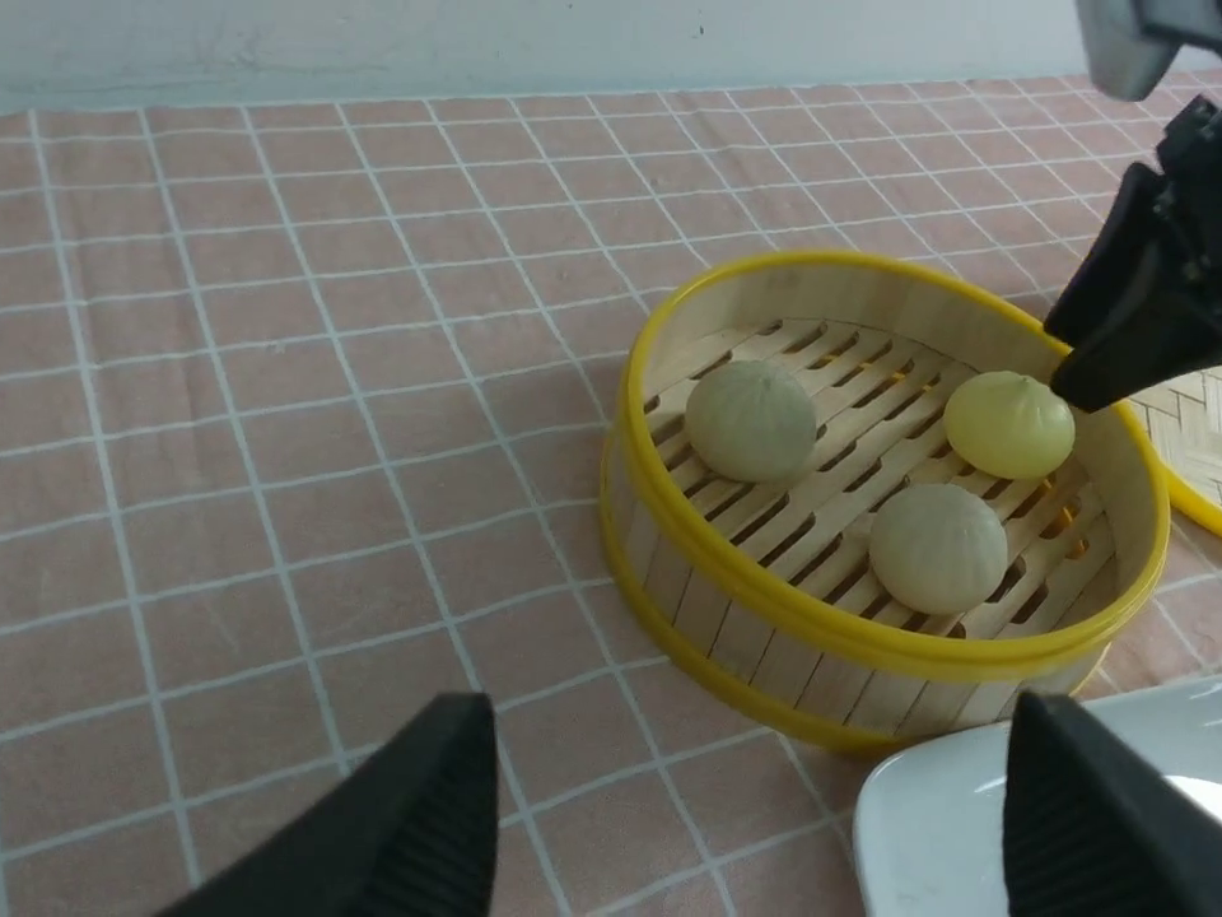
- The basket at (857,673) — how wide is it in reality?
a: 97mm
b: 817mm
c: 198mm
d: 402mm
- c
